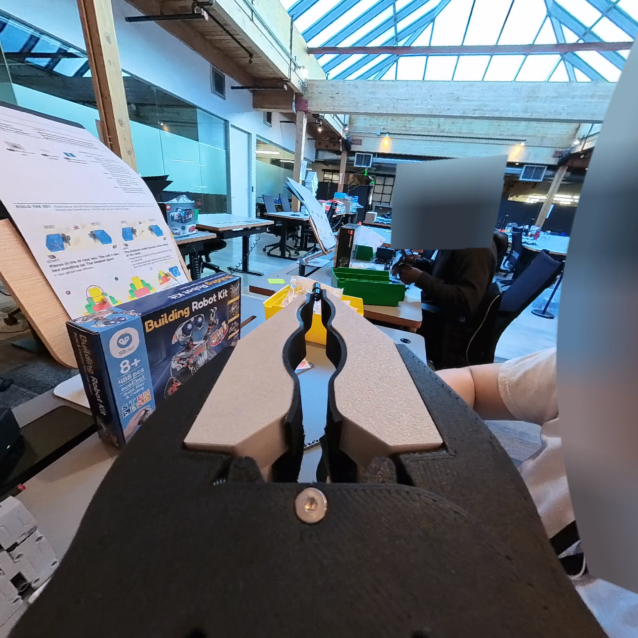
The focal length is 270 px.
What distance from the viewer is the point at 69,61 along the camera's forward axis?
3175 millimetres

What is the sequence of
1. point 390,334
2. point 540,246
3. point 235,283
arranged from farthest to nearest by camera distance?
point 540,246 → point 390,334 → point 235,283

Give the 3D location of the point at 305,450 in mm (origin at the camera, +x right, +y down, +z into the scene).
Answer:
(-24, 235, 478)

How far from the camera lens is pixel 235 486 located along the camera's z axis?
5.3cm

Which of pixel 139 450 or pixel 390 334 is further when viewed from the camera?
pixel 390 334

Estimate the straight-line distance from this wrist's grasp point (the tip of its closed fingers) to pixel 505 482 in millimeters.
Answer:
115

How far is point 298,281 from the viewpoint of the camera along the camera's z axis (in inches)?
36.57

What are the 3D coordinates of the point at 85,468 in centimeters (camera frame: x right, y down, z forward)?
(-35.6, 22.8, 40.8)

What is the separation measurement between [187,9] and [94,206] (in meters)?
5.781

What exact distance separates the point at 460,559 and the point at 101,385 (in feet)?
1.560

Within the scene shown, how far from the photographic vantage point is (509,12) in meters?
4.700

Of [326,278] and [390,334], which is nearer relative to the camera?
[390,334]

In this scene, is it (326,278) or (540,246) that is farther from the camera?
(540,246)

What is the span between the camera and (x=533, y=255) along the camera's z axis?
4015 mm

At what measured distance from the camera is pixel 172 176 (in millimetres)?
4855

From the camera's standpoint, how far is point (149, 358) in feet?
1.426

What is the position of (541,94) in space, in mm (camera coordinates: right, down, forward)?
(3795, -3824, 4566)

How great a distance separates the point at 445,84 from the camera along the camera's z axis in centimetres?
497.8

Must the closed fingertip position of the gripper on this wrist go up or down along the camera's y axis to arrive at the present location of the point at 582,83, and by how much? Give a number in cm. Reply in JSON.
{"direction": "up", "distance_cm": 381.8}

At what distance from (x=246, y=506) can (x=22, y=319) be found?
3131 mm

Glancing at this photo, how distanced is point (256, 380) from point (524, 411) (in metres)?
0.503

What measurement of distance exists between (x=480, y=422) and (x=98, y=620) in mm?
81

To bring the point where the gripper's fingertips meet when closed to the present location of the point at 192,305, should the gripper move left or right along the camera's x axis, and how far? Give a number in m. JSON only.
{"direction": "left", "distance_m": 0.233}

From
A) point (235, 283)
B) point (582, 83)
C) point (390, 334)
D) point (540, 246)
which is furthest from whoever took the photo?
point (582, 83)

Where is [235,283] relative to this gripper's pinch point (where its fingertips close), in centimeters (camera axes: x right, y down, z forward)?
(-18.8, -6.5, 45.2)

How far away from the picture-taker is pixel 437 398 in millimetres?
76

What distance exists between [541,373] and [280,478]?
0.431m
